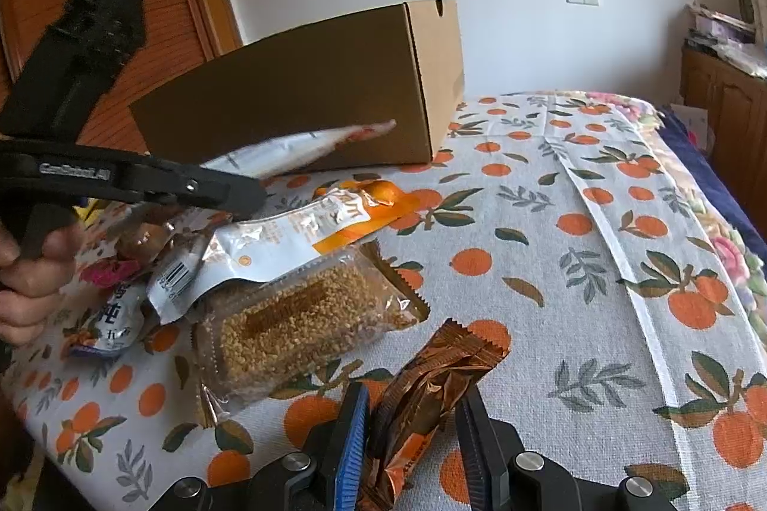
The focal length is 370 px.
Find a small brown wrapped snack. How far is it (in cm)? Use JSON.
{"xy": [428, 405], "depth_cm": 10.2}
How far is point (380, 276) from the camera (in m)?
0.160
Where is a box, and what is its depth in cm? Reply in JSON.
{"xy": [326, 84], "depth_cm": 22.2}
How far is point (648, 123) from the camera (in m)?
0.872
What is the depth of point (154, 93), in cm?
23.7
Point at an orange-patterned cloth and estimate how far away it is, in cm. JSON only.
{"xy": [600, 274], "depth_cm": 15.8}
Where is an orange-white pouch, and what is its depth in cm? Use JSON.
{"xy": [297, 232], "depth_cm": 17.8}
